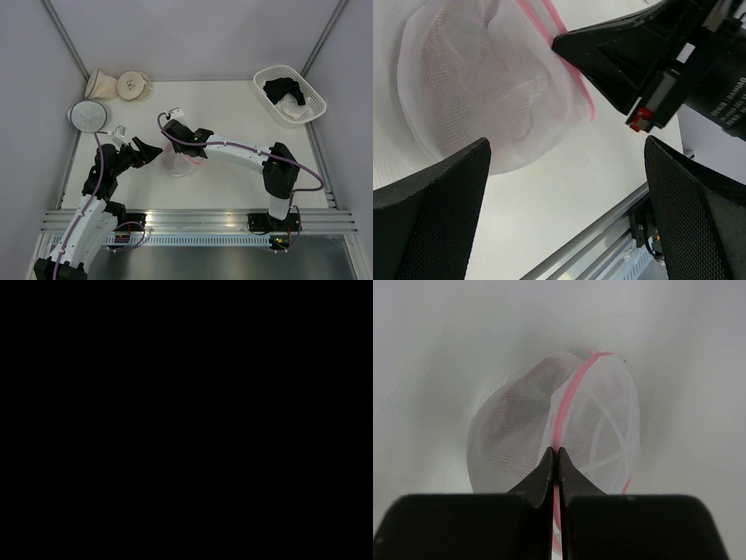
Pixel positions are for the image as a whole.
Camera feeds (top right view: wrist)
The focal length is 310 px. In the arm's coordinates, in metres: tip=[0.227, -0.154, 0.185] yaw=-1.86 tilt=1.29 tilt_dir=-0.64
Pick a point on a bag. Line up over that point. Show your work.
Bag: at (477, 94)
Where the gripper would land: (404, 158)
Gap right in the image: about 0.026 m
Gap up in the image: about 0.050 m
Image right, in the arm's axes = (cos(yaw), sin(yaw)) = (cos(-1.86), sin(-1.86)) = (-0.285, -0.958)
Image up, in the arm's axes = (-sin(yaw), cos(yaw)) = (0.958, -0.285)
Move = gap right * image right + gap up * image up = 0.026 * (-0.285, -0.958) + 0.050 * (0.958, -0.285) = (0.040, -0.039) m
Target = tip + move = (0.227, -0.154) + (0.040, -0.039) = (0.267, -0.193) m
Length of the move = sqrt(0.040^2 + (-0.039)^2) = 0.056 m
Lined up before the move (within 0.02 m)? 0.056 >= 0.02, so no
